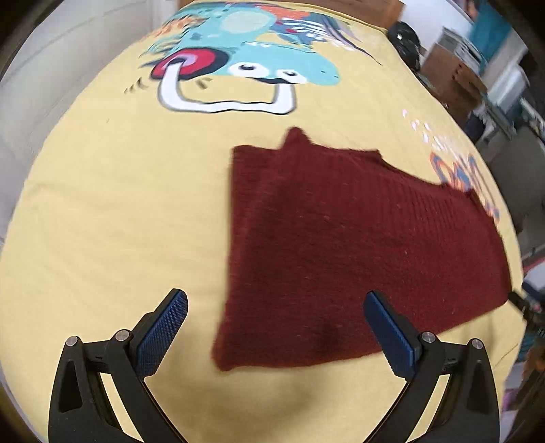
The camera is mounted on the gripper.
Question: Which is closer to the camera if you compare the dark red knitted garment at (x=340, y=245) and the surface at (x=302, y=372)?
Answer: the surface at (x=302, y=372)

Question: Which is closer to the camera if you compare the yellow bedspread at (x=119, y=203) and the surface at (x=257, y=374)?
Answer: the surface at (x=257, y=374)

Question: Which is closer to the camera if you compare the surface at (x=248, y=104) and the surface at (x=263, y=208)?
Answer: the surface at (x=263, y=208)

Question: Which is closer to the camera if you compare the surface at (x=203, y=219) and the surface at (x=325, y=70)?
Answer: the surface at (x=203, y=219)

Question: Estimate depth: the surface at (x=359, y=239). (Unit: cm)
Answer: around 17.5 centimeters

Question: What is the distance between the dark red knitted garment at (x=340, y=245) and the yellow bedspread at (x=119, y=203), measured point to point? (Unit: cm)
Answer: around 21.4 centimeters

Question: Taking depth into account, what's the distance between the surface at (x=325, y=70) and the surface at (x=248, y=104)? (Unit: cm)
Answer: around 26.5 centimeters

